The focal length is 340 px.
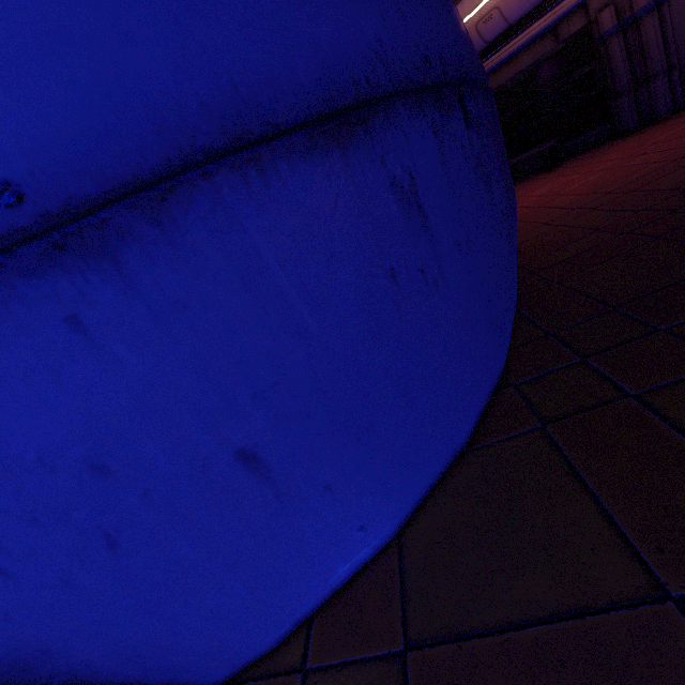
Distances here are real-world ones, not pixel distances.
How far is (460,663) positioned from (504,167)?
8.17 feet

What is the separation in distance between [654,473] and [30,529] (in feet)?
6.86

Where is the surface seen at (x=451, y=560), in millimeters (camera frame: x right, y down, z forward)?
(468, 939, 1477)

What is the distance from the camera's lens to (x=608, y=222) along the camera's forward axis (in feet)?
12.9

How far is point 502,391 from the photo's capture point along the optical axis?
7.46 ft

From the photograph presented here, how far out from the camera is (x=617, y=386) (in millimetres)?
1844

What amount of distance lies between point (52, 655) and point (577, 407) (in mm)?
2350

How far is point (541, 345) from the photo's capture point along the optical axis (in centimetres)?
251

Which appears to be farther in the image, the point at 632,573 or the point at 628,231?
the point at 628,231

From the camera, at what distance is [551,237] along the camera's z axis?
4.43 metres

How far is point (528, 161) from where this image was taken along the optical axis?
10.0 m

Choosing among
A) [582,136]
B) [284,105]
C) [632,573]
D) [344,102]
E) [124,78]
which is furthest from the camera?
[582,136]

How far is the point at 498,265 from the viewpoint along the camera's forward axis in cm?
186

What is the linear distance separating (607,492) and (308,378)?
133 cm

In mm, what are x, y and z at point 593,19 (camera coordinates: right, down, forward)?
(5542, -7125, 7562)

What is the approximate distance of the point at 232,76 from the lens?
906mm

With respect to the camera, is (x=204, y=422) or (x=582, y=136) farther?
(x=582, y=136)

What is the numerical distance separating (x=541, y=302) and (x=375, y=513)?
8.32 ft

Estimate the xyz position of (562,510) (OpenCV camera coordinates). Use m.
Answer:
(0.92, 0.70, 1.43)

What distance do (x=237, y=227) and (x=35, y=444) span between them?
0.71 m

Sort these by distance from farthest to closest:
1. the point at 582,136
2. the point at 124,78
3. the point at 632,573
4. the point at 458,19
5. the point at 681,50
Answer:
the point at 582,136
the point at 681,50
the point at 458,19
the point at 632,573
the point at 124,78

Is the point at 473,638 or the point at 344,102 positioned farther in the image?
the point at 473,638

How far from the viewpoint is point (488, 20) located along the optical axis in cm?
820
